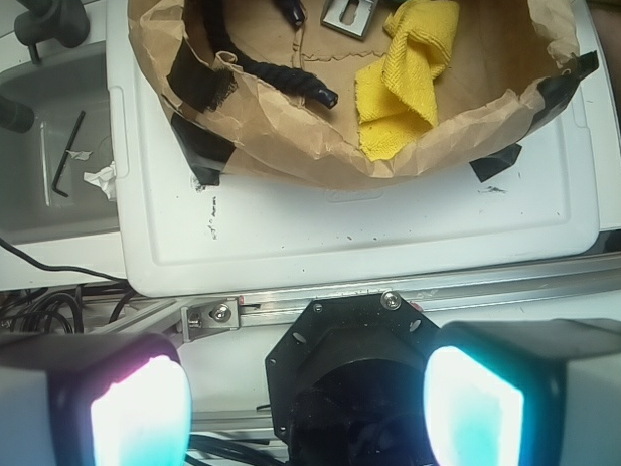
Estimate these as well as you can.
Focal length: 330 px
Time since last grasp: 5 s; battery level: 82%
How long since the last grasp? 5 seconds
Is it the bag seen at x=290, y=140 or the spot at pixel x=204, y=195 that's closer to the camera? the bag seen at x=290, y=140
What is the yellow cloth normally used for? Wiping and cleaning surfaces
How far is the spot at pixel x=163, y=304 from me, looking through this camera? 0.316 meters
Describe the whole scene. A brown paper container with black tape on it sits on a white plastic lid, holding a yellow cloth, a black rope and a metal part. To the left is a grey bin with a few items in it, and metal rails and cables run below the lid. Two glowing gripper fingers and a black mount are at the bottom of the view.
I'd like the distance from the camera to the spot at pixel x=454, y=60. 0.289 meters
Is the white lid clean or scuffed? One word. Scuffed
